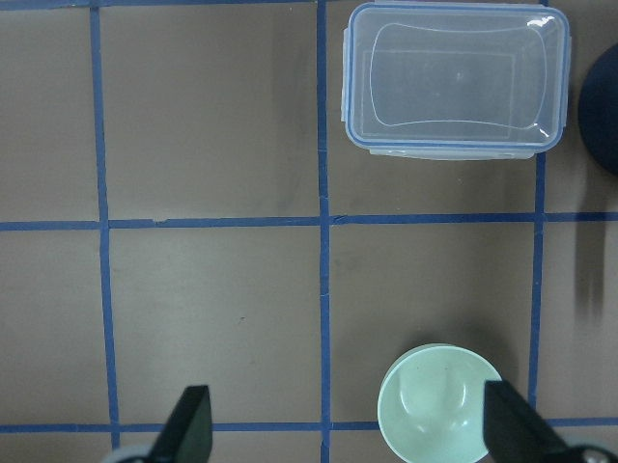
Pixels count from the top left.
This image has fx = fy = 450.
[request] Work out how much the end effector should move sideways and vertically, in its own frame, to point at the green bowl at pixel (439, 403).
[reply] It's 13.2 cm to the right and 17.3 cm down in the gripper's frame.
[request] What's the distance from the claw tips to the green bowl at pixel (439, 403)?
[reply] Close to 39.3 cm.
